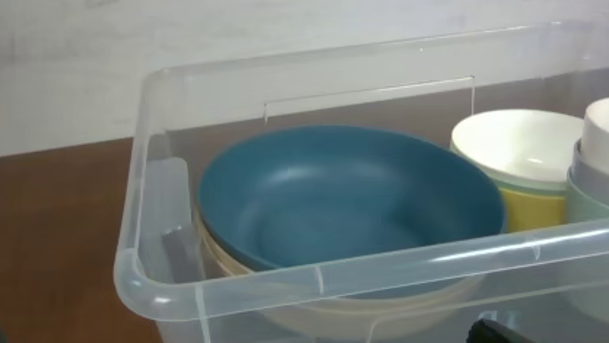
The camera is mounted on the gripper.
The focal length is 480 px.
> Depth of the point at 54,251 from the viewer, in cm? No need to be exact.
39 cm
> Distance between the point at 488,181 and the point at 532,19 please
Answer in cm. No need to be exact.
43 cm
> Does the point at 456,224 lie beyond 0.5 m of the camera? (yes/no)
No
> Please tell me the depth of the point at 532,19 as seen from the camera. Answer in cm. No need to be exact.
68 cm
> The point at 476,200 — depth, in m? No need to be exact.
0.35 m
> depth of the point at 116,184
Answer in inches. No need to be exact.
19 in
